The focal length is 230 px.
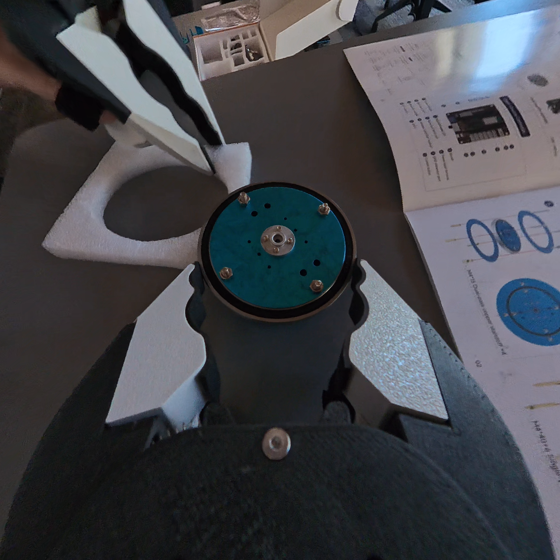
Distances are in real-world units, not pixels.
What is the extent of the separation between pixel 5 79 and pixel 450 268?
303mm

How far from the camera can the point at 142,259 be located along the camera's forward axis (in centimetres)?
17.2

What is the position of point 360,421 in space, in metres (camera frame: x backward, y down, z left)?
(-0.073, 0.044, -0.025)

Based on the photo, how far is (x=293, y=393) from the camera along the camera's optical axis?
5.37 inches

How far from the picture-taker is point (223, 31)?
0.99 m

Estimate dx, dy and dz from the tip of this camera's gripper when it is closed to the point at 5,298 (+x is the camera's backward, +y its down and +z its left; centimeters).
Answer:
(-2.6, 2.8, 20.8)

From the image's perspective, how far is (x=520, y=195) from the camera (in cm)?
16.3

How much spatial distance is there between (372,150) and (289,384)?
0.19 m

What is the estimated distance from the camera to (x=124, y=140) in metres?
0.18

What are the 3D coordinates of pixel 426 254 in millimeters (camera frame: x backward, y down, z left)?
(-156, -17, -97)

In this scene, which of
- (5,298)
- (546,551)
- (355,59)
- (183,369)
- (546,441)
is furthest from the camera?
(355,59)

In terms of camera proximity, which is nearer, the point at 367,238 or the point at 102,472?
the point at 102,472

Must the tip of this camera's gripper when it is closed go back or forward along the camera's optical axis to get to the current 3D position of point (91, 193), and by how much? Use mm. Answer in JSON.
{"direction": "forward", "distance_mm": 46}

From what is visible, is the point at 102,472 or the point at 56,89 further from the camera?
the point at 56,89

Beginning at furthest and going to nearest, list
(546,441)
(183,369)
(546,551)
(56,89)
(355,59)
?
(355,59)
(56,89)
(546,441)
(183,369)
(546,551)

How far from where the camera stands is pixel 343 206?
7.00 inches

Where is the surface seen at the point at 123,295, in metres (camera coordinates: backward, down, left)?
(-0.170, 0.011, 0.113)

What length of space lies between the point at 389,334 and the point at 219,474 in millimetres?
64

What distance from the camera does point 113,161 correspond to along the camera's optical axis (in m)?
0.21

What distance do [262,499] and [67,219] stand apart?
236mm

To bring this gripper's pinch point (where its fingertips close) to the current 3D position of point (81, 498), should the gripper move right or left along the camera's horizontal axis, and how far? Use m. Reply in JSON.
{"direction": "left", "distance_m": 0.037}

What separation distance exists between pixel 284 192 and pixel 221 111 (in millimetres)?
147

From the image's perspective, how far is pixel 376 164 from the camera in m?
0.19

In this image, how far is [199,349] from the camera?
7.6cm

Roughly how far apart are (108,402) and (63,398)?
134mm

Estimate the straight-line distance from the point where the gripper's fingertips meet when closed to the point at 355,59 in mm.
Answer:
234
